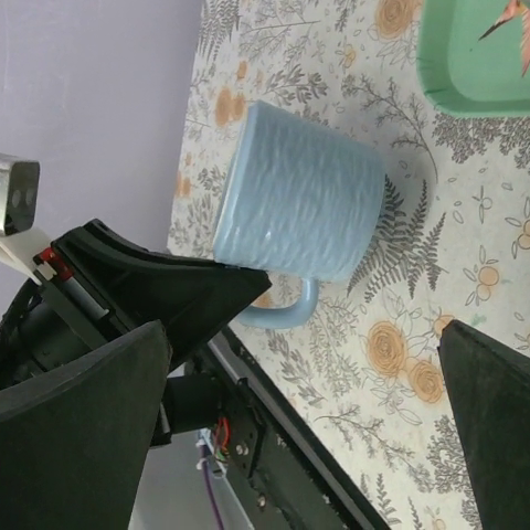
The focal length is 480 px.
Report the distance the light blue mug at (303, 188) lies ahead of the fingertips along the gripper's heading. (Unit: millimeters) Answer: Estimated 122 millimeters.
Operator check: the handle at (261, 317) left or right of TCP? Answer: That's left.
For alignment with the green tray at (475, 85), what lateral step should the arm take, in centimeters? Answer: For the green tray at (475, 85): 9.8 centimeters to the right.
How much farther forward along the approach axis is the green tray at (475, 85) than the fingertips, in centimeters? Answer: 17.6 centimeters or so.
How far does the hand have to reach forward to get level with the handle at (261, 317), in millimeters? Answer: I'd say 105 millimeters.
